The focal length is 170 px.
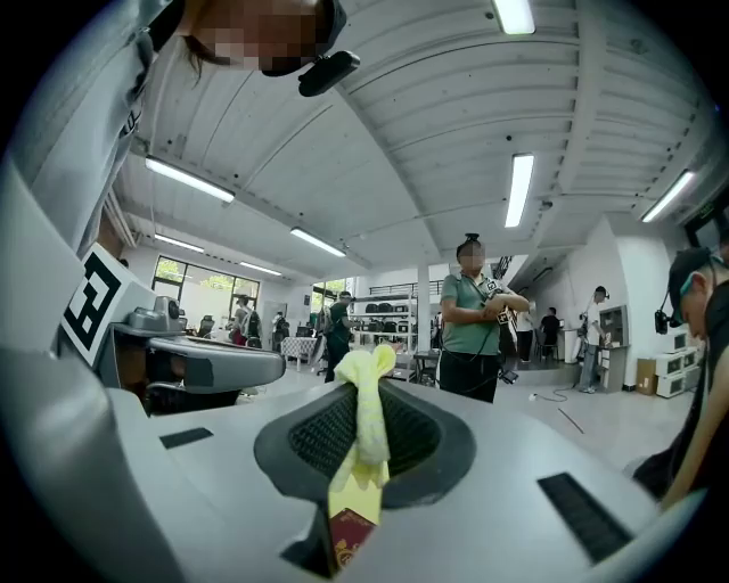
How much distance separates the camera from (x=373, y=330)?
3980mm

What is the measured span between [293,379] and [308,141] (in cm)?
389.0

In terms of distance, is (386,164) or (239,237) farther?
(239,237)

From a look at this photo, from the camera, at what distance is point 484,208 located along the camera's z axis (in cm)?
229.2

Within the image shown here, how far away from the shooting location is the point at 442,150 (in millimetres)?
1500

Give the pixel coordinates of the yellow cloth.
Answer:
(368,424)

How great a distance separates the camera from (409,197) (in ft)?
6.764

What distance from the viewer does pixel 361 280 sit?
6.455 m

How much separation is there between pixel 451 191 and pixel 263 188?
2755 millimetres

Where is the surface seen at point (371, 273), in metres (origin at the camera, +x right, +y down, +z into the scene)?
(0.156, -0.605, 4.889)

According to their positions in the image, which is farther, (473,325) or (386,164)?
(386,164)

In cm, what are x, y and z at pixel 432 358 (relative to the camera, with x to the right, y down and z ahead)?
(113.9, 109.4, 278.4)

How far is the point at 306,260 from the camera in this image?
15.203 feet

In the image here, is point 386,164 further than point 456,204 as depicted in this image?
No

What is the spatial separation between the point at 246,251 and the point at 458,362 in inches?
196.34

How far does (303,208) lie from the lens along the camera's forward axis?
2658 millimetres

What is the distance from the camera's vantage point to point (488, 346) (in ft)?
2.934

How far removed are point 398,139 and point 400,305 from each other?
9.860ft
